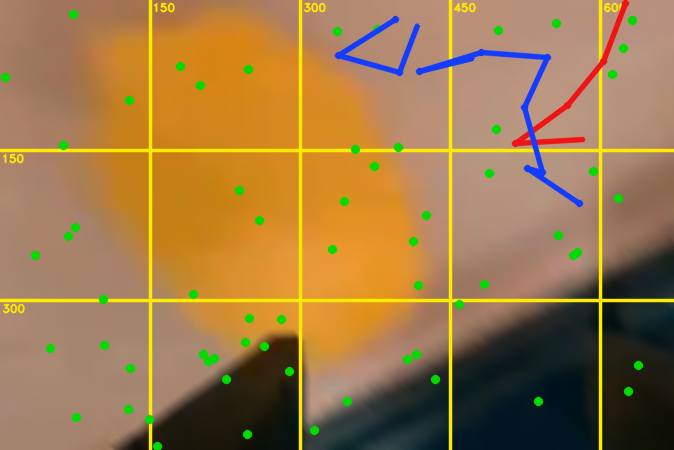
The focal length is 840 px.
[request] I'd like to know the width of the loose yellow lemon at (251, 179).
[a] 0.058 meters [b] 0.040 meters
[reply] [b]
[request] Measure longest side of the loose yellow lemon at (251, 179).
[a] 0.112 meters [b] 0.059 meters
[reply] [b]
